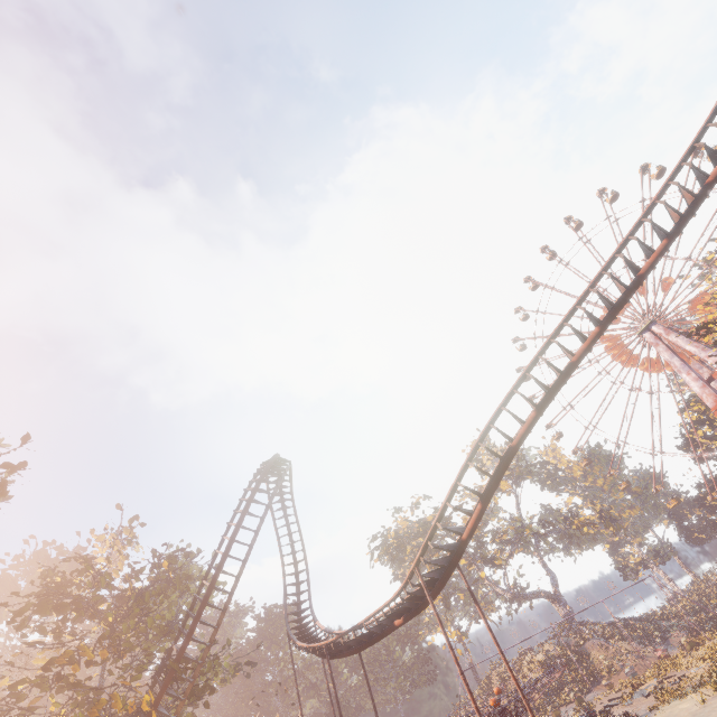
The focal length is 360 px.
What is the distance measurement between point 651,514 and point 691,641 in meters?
48.5

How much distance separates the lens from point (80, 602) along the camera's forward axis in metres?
22.0

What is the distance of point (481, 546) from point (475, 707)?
48.4 metres

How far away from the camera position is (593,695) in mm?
36781

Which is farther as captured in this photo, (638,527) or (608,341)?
(638,527)

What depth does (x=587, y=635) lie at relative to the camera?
44.7m

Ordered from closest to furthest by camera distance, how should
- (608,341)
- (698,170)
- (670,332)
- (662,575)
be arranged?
(698,170), (670,332), (608,341), (662,575)

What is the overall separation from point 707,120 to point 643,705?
35.8 m

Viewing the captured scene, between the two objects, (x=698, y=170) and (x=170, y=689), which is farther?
(x=170, y=689)

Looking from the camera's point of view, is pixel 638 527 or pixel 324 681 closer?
pixel 324 681

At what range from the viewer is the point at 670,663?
104 feet

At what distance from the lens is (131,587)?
24156 millimetres

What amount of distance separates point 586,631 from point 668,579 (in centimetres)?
3052

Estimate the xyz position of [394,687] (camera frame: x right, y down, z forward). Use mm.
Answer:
(6709, 60592, 66062)

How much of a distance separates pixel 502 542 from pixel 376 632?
41895mm

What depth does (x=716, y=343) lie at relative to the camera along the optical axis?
29.5 m

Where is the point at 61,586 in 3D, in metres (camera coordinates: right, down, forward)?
(-19.55, 14.98, 23.56)

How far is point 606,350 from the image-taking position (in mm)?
51250

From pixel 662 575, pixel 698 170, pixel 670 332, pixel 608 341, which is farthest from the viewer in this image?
pixel 662 575

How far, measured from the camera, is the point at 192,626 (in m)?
20.9

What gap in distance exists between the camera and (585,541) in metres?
68.9

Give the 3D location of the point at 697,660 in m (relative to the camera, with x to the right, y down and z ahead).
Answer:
(27.69, 24.67, 29.30)

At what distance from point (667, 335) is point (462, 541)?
45204mm
